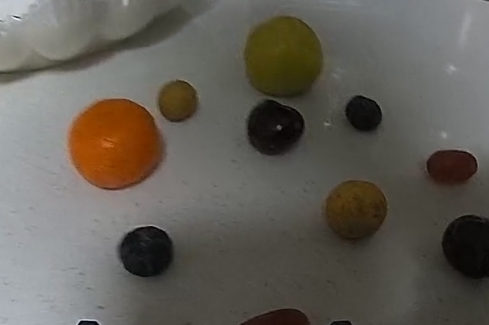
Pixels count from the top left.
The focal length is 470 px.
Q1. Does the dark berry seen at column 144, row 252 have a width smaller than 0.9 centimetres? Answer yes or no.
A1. no

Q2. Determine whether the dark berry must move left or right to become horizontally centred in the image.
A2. right

